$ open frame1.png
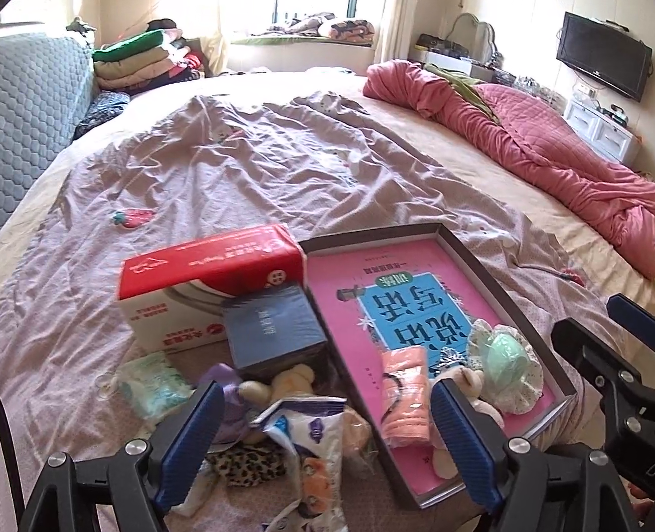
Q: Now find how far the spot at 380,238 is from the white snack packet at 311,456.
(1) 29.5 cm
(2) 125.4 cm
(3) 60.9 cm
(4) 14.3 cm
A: 1
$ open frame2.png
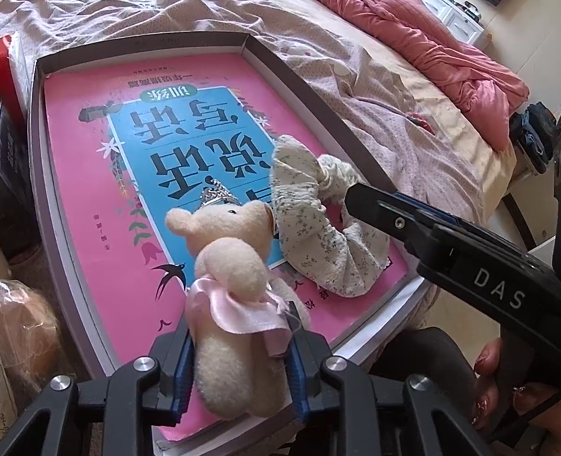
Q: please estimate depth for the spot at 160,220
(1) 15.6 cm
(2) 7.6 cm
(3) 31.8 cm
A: 1
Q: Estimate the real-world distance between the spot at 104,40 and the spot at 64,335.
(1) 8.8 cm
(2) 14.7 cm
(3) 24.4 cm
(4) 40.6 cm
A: 3
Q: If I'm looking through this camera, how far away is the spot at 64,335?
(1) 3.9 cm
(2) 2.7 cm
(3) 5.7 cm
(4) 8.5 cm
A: 4
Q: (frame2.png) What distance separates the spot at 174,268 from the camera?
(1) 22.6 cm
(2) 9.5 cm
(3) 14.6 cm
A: 3
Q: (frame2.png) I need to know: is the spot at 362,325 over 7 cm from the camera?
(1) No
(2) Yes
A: 2
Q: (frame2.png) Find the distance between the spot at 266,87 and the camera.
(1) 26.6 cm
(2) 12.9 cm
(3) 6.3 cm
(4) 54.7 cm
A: 1
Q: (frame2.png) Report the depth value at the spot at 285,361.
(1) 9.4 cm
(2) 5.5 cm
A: 1
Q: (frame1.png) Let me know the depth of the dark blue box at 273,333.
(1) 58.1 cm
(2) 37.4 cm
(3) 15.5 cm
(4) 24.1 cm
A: 4
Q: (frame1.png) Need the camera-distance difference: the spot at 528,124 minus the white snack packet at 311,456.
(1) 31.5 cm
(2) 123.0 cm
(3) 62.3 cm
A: 3
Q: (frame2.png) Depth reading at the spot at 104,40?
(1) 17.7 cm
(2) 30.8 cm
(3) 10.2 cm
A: 1
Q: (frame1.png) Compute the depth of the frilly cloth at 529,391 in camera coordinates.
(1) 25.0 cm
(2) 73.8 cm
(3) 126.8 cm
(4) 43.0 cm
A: 1
